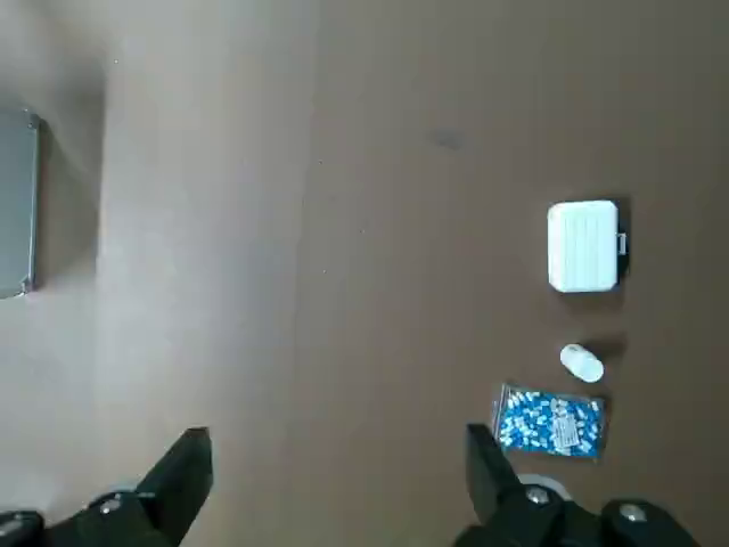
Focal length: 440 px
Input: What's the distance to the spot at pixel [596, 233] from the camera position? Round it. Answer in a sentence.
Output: The depth of the spot at pixel [596, 233] is 0.51 metres.
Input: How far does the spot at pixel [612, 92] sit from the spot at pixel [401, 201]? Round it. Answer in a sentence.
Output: Measured point to point, the spot at pixel [401, 201] and the spot at pixel [612, 92] are 0.28 metres apart.
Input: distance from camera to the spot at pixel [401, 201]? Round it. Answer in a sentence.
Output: In camera coordinates, the spot at pixel [401, 201] has a depth of 0.56 metres.
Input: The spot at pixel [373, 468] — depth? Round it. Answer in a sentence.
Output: In camera coordinates, the spot at pixel [373, 468] has a depth of 0.61 metres.
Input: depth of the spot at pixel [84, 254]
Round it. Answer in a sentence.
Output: Along the camera's viewing axis, the spot at pixel [84, 254] is 0.61 metres out.
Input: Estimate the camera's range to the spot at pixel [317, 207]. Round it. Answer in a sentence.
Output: The camera's distance to the spot at pixel [317, 207] comes out to 0.57 metres.
